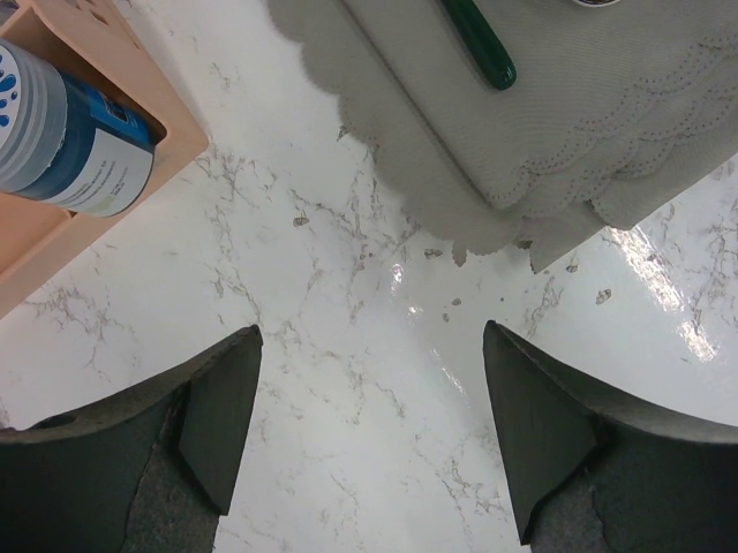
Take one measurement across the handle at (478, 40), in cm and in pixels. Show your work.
Physical span ≈ 1.6 cm
Edge pixels: (467, 48), (493, 32)
Span in pixels = sqrt((493 - 467)^2 + (48 - 32)^2) = 31 px
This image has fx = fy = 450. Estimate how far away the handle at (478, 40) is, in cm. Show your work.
Depth = focal length * physical span / span in pixels = 450 * 1.6 / 31 = 23.2 cm
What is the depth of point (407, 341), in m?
0.289
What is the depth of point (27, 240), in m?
0.289
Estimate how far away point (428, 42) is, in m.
0.252
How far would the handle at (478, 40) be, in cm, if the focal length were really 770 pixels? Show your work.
Depth = focal length * physical span / span in pixels = 770 * 1.6 / 31 = 39.7 cm
